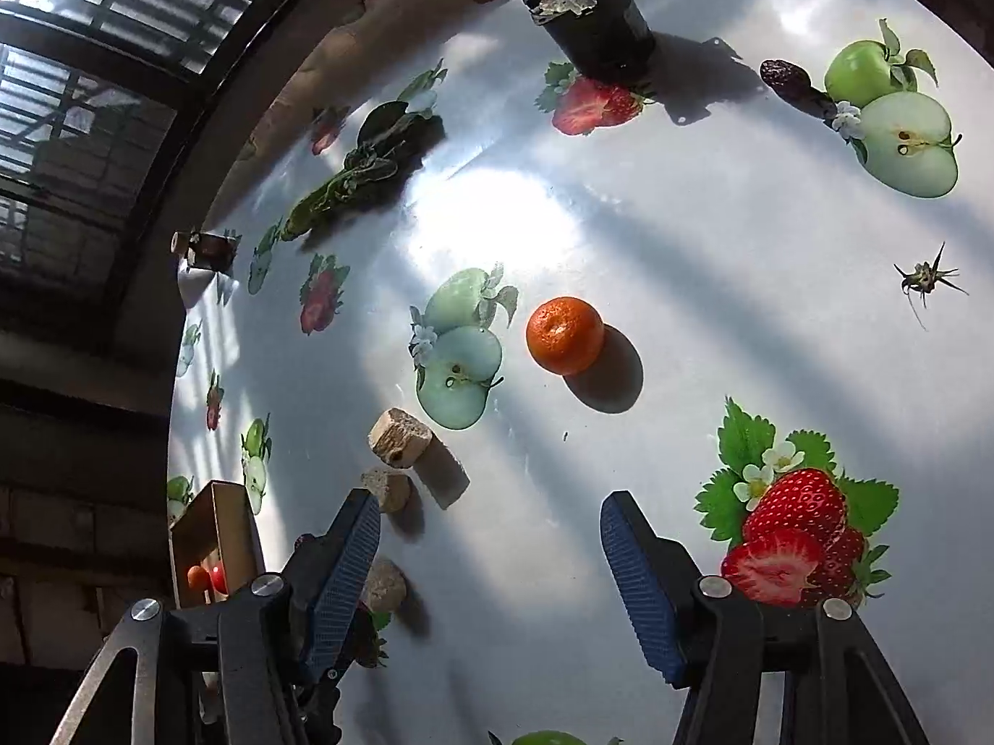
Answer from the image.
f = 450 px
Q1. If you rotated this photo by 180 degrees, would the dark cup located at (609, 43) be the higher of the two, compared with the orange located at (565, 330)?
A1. no

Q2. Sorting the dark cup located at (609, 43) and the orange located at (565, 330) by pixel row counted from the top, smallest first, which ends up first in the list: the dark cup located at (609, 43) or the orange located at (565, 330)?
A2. the dark cup

